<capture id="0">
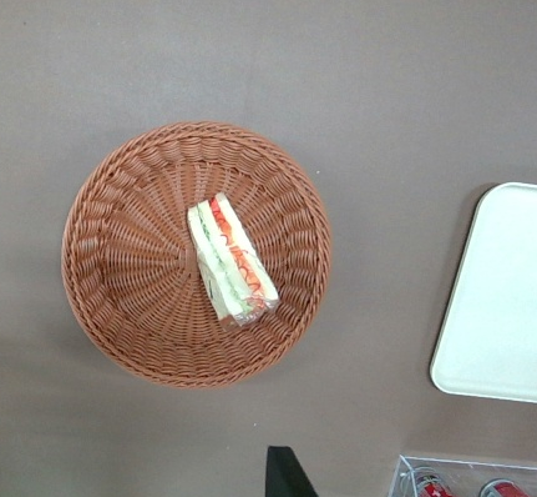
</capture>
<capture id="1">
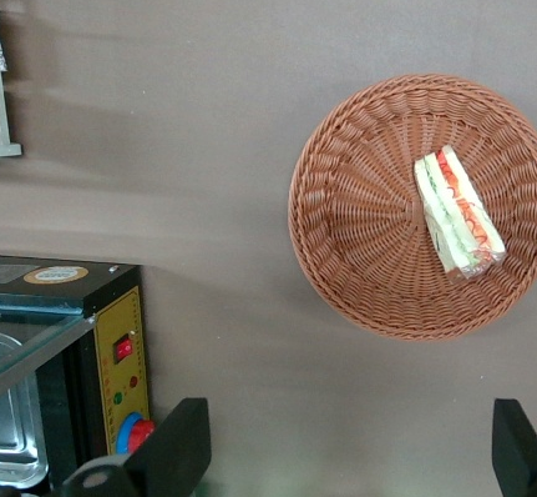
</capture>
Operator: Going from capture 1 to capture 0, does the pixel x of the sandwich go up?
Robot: no
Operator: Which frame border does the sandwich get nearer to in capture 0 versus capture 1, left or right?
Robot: left
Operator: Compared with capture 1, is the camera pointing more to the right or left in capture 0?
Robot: right
